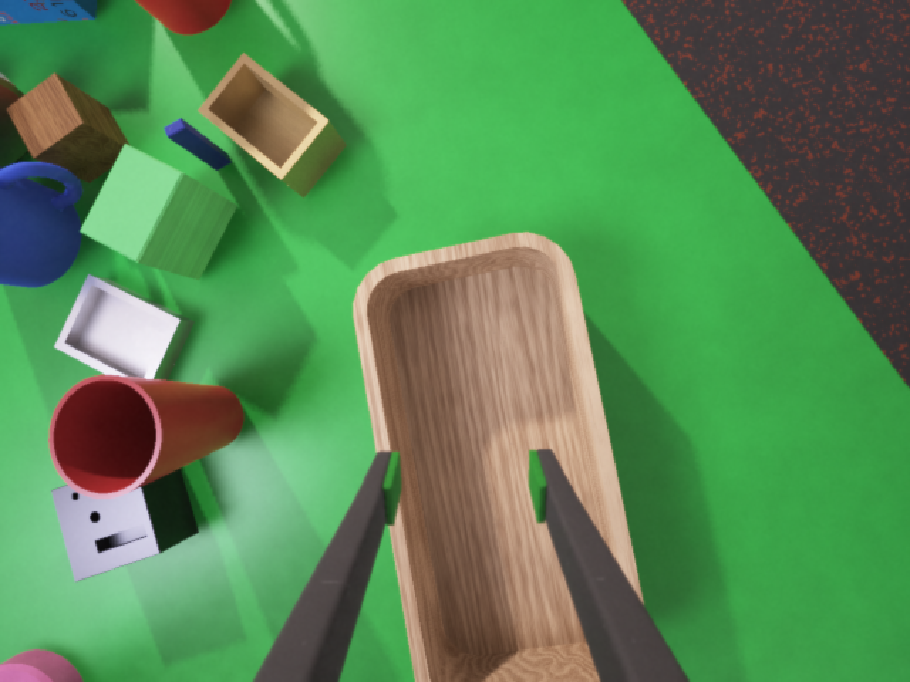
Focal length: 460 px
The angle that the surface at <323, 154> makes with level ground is 90 degrees.
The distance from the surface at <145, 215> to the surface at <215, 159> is 8 cm.
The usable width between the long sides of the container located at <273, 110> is 4 cm.
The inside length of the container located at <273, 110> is 7 cm.
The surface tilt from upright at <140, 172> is 90 degrees.
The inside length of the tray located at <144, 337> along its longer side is 7 cm.
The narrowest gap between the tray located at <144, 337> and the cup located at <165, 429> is 2 cm.
